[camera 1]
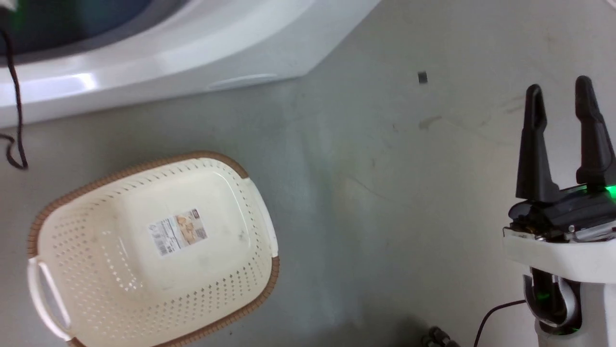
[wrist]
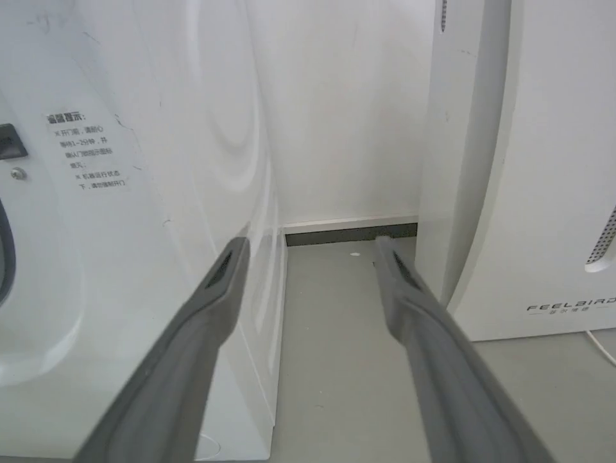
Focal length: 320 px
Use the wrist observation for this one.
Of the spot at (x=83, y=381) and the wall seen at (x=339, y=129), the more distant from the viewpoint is the wall seen at (x=339, y=129).
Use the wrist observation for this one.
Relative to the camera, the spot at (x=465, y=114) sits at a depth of 38 cm.
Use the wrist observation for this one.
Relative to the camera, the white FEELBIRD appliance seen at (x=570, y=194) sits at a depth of 37 cm.
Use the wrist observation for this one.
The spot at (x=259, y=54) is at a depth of 61 cm.
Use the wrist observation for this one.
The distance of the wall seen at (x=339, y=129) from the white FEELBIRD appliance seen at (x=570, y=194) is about 45 cm.
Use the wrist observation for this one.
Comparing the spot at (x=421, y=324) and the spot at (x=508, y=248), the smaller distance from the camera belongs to the spot at (x=421, y=324).
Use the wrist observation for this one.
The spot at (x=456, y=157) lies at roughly 42 cm from the camera.
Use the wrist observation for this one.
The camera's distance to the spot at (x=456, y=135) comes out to 41 cm.
